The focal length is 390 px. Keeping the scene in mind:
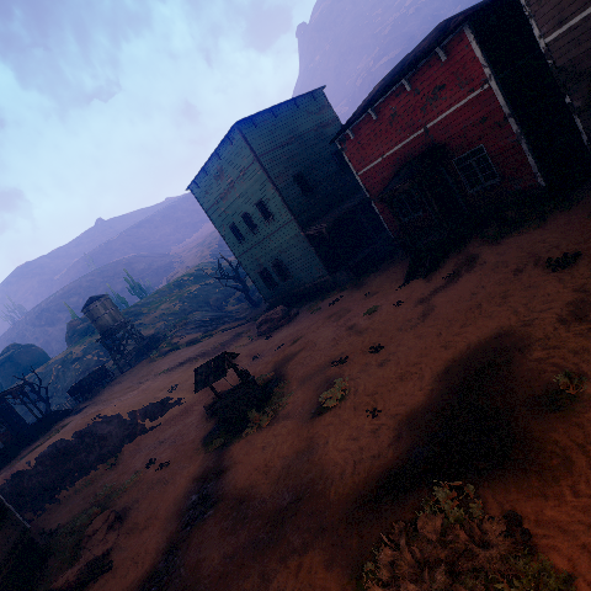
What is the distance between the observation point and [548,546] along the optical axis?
15.3 feet

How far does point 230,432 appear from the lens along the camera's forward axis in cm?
1359

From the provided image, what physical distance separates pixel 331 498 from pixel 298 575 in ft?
4.94

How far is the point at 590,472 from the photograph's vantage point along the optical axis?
516cm

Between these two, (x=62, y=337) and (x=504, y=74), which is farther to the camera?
(x=62, y=337)

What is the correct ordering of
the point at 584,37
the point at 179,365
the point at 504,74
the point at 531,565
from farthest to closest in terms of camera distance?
the point at 179,365 → the point at 504,74 → the point at 584,37 → the point at 531,565

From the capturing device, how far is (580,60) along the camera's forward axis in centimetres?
1153

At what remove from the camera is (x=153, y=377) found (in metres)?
26.6

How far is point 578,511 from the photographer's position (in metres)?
4.80

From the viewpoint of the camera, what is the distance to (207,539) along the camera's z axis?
341 inches

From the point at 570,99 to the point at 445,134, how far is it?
4.49 metres

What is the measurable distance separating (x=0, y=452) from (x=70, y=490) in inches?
356

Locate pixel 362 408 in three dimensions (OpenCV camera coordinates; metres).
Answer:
(1.68, 2.84, 9.81)

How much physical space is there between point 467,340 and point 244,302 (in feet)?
125

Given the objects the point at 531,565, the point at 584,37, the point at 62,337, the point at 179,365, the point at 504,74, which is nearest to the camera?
the point at 531,565

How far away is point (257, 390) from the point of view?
14942 millimetres

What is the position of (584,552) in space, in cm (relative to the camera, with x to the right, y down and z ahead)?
(326, 291, 441)

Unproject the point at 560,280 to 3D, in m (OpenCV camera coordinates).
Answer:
(6.55, -0.36, 10.02)

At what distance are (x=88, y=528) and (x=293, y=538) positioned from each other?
909 centimetres

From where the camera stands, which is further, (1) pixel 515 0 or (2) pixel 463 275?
(1) pixel 515 0

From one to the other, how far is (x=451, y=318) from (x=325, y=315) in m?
9.15

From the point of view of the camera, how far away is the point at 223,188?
1044 inches

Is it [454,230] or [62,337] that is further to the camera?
[62,337]
